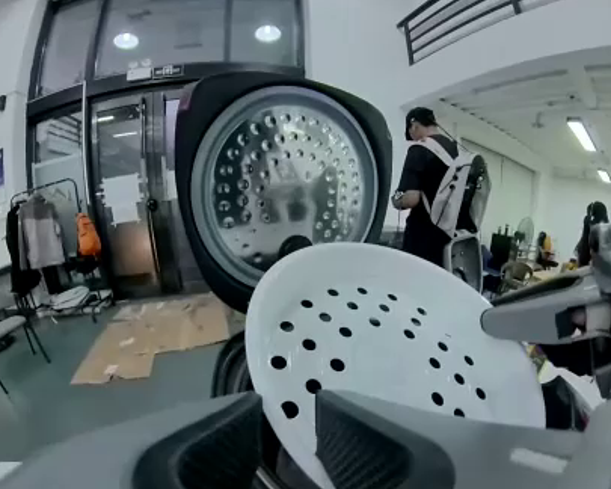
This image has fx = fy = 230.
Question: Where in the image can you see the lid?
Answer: (285, 186)

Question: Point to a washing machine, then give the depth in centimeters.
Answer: I don't see the washing machine anywhere in the frame.

